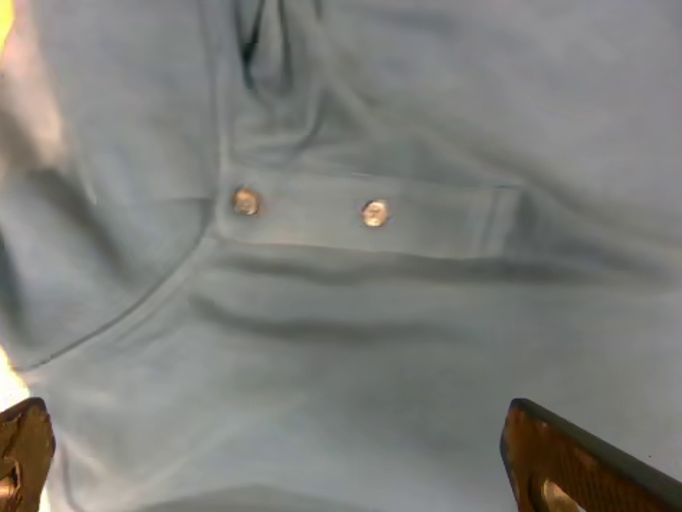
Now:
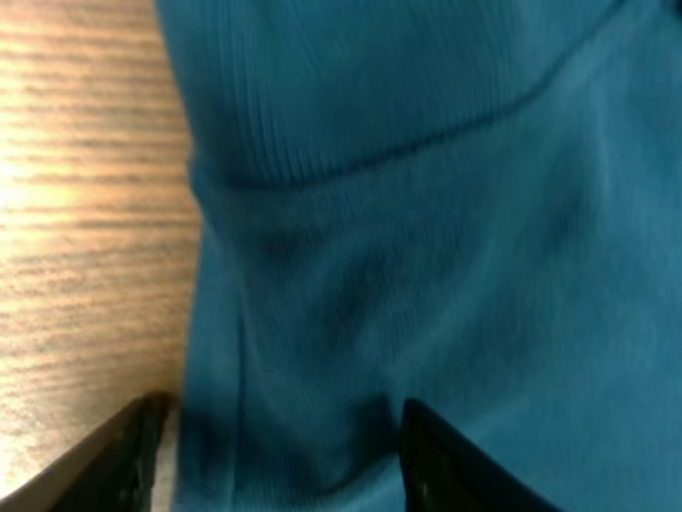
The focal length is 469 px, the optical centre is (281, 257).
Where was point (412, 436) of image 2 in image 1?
on the gripper
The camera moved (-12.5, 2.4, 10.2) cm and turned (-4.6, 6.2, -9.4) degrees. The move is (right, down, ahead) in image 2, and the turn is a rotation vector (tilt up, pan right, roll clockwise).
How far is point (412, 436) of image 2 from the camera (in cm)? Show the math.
Same point in image 1: it moves with the camera, so can't triangulate
Depth ≈ 8.7 cm
